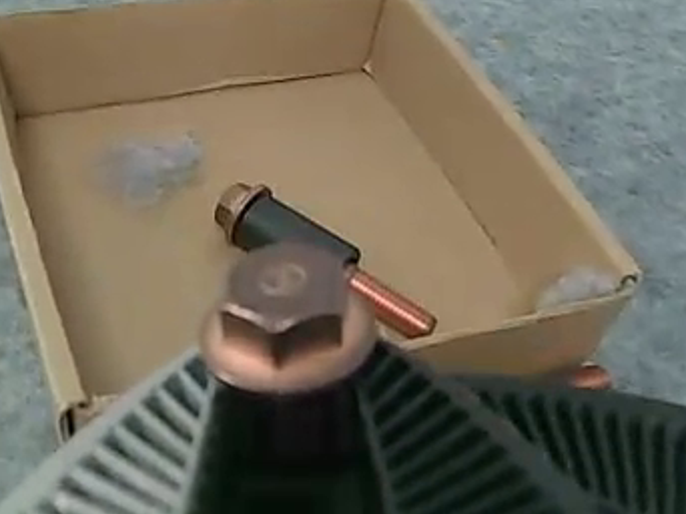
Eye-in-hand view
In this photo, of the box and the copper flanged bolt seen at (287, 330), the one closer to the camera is the copper flanged bolt.
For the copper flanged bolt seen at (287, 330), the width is 1.7 cm.
